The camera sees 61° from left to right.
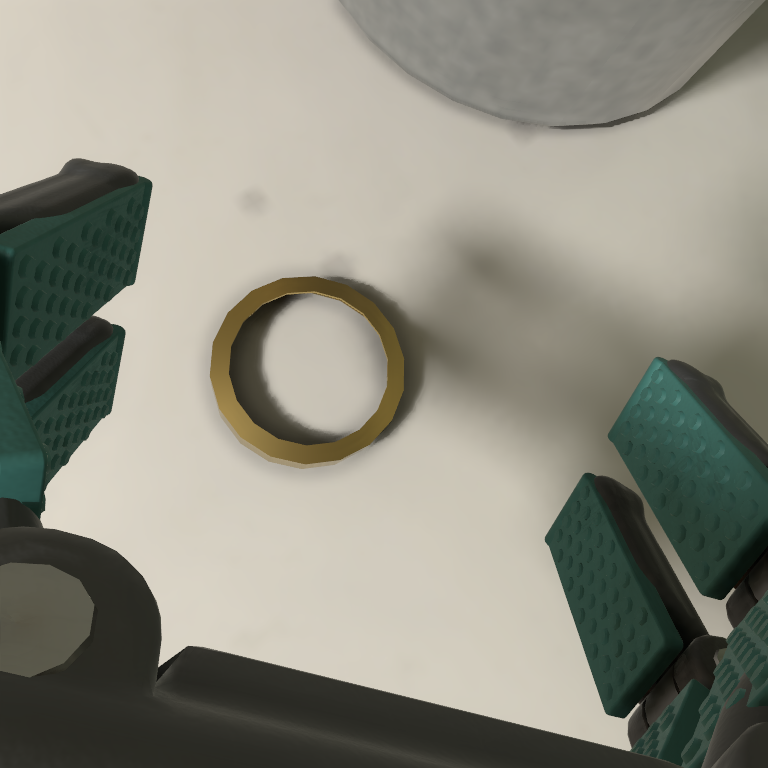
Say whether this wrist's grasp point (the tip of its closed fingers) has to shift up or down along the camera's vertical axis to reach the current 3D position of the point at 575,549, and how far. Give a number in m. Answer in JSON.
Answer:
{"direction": "down", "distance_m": 0.032}

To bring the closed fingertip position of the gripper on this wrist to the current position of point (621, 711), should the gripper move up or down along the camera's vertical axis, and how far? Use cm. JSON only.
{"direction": "down", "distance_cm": 5.4}

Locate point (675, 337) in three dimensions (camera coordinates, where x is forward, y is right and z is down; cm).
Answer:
(29.0, 13.0, -2.1)

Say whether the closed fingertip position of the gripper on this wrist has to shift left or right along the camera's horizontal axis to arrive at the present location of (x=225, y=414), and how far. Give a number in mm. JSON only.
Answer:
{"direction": "left", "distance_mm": 53}

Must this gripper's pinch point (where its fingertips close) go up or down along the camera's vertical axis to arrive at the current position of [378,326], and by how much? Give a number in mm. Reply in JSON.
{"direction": "up", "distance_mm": 24}

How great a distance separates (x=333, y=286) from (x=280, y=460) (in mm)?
68

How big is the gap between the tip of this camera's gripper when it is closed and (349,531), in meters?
0.122

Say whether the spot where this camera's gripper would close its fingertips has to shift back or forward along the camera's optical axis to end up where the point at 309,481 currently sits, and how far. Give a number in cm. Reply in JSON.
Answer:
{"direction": "forward", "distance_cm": 11.2}

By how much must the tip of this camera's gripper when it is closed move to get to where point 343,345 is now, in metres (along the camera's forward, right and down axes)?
(0.127, -0.014, -0.018)

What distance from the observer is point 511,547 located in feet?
0.824

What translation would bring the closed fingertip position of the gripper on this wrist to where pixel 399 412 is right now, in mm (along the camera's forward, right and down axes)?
(125, 8, 9)

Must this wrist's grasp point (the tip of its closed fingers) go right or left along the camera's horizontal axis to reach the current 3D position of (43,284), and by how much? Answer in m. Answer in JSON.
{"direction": "left", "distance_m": 0.043}

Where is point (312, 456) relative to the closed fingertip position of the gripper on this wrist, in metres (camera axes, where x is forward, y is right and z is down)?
(0.100, -0.023, 0.023)

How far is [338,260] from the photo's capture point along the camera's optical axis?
0.868 feet

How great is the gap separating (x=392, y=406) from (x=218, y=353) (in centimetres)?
6.5

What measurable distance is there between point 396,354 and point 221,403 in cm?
6.6

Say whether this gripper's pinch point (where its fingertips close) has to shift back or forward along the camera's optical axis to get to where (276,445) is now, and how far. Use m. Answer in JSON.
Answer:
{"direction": "forward", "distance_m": 0.098}

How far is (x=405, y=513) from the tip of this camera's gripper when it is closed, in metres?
0.126

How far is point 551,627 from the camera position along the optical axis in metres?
0.247

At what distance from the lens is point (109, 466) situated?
22.7 cm
